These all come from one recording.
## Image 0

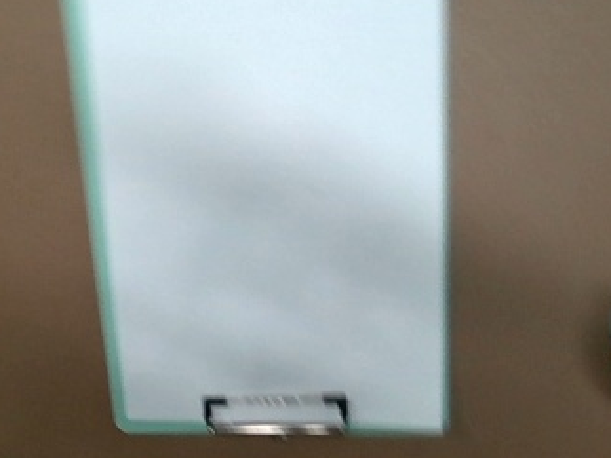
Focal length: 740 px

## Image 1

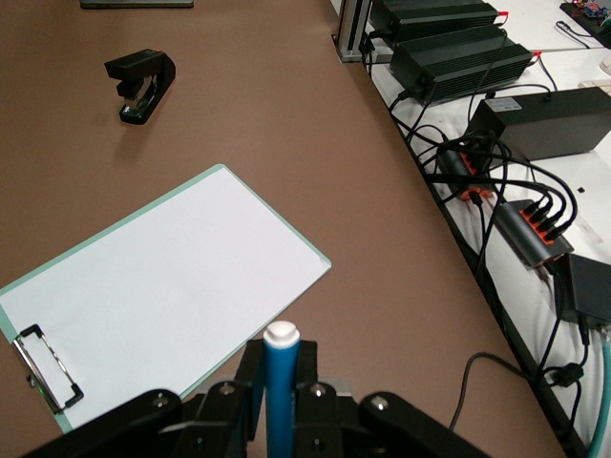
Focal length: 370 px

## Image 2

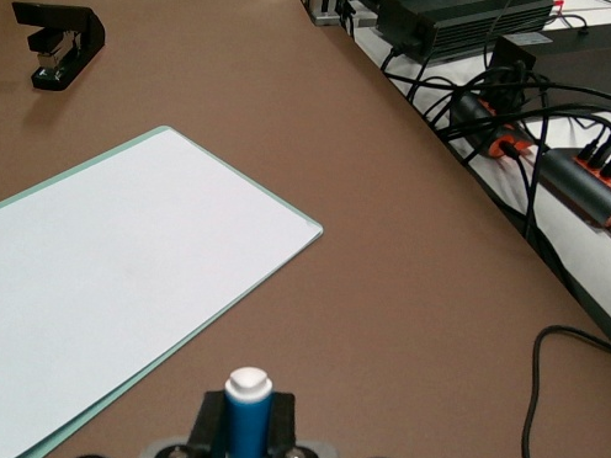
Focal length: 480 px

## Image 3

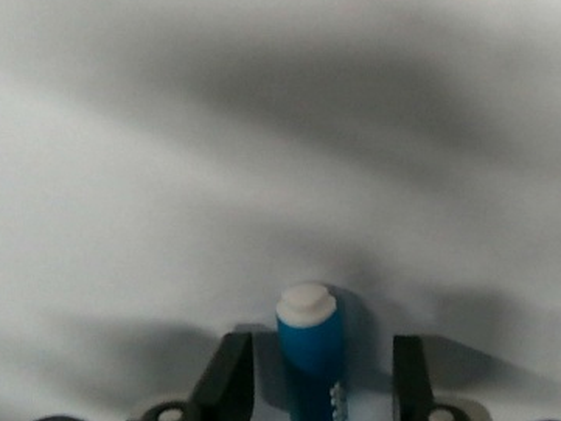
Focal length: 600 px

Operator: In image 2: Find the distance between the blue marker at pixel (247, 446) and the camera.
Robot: 14.1cm.
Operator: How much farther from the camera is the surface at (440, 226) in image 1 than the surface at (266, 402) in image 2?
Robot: 36.5cm.
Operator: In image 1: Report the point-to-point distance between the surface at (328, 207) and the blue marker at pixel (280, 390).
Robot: 36.3cm.
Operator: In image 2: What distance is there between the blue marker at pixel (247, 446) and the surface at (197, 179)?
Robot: 33.9cm.
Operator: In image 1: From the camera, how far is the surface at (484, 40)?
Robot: 70.3cm.
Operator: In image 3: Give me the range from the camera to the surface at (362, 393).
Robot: 17.1cm.
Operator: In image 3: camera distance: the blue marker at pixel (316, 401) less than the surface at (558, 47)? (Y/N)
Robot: N.
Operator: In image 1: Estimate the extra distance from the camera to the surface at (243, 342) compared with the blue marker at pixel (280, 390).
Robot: 23.2cm.
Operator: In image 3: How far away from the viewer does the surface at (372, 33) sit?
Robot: 13.7cm.
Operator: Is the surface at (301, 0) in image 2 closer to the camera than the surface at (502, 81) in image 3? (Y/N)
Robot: N.
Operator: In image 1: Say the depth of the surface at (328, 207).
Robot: 50.3cm.
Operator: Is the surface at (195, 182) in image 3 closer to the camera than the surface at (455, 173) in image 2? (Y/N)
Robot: Y.
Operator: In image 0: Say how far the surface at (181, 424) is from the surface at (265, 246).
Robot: 13.7cm.
